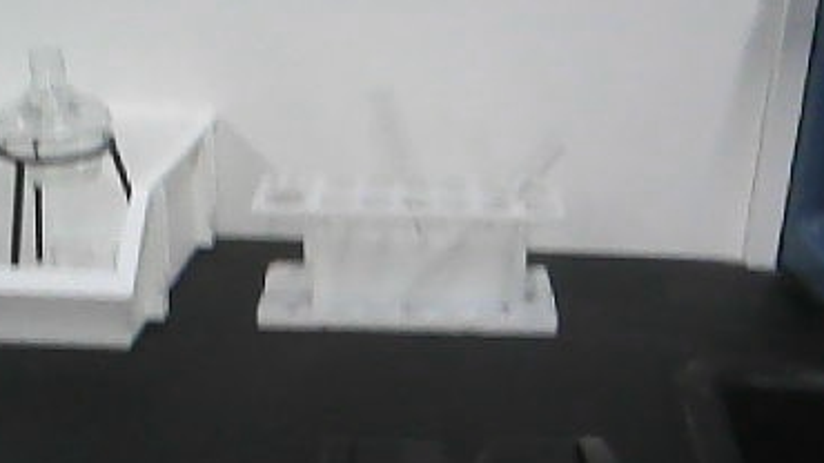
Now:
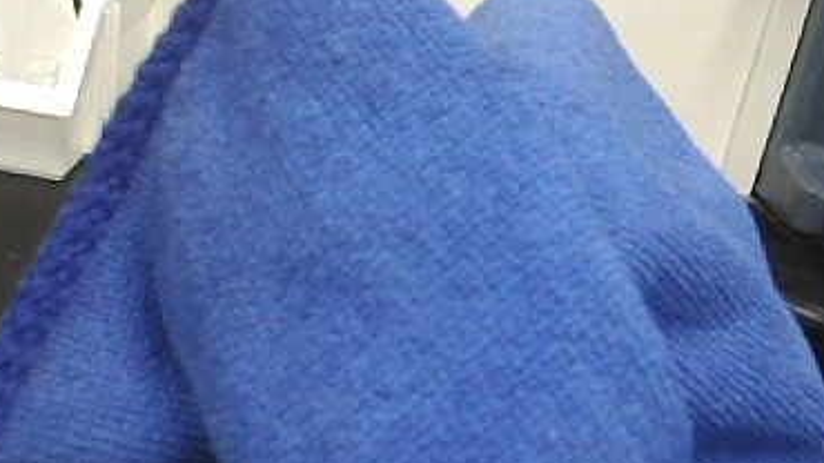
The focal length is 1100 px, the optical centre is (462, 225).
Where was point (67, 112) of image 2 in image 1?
[129, 293]
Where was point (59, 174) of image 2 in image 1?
[127, 344]
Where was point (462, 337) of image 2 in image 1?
out of view
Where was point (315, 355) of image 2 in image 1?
out of view
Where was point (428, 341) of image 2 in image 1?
out of view
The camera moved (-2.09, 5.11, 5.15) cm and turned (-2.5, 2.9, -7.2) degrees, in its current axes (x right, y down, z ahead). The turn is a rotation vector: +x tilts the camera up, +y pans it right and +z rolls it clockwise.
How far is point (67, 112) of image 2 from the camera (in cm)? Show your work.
In image 1: (129, 293)
Lens distortion: small
Corrected for the turn = (129, 293) rotated by (2.5, -2.9, 7.2) degrees = (65, 199)
Disparity in y = 199 - 112 = 87 px
Pixels from centre = 199 - 225 = -26 px
Depth = (focal length · move down - pixels from centre · move ahead) / disparity = (1100 · 5.11 - (-26) · 5.15) / 87 = (5621 - (-133.9)) / 87 = 5754.9 / 87 = 66.1 cm
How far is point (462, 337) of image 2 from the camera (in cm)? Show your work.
In image 1: out of view, so can't triangulate
Depth by eye ≈ 8.9 cm
